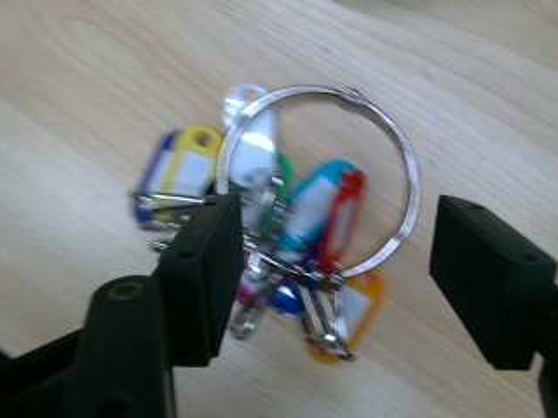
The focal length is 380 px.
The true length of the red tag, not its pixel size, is 45 mm.
